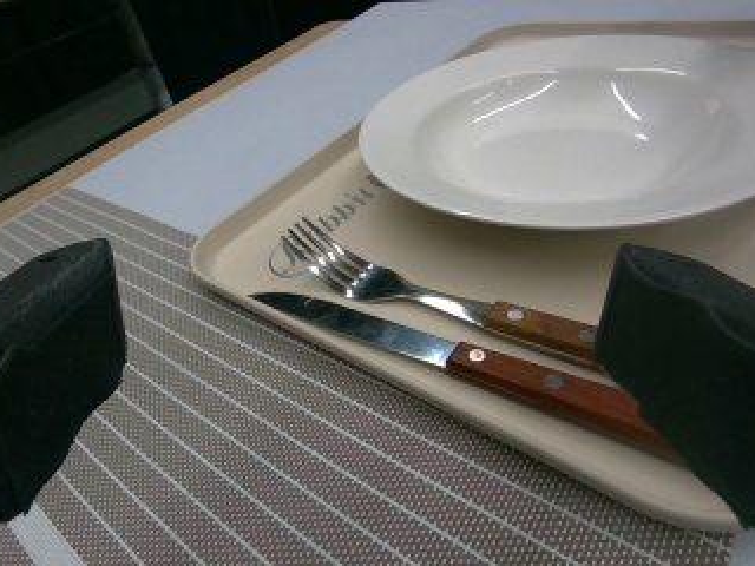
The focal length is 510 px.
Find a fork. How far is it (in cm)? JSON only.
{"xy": [366, 281], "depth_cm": 24.4}
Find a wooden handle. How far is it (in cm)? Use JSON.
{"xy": [588, 404], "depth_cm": 16.3}
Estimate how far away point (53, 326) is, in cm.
7.1
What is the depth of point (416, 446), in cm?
17.6
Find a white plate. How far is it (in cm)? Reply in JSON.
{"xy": [581, 133], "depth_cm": 31.2}
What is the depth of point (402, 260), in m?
0.254
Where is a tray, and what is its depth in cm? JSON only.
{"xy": [543, 270], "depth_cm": 22.8}
